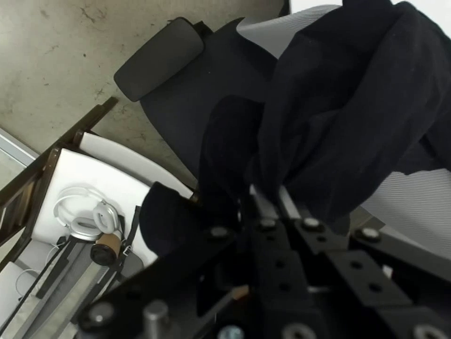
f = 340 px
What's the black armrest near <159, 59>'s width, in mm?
93 mm
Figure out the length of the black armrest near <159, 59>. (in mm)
226 mm
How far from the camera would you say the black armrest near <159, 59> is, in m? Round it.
0.79 m
